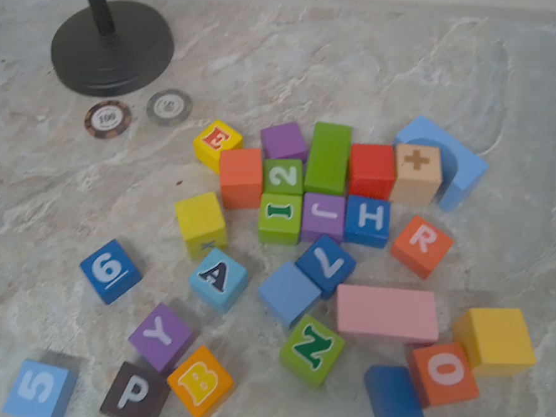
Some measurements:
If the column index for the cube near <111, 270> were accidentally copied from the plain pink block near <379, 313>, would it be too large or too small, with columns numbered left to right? too large
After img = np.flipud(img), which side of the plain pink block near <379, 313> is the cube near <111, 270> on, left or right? left
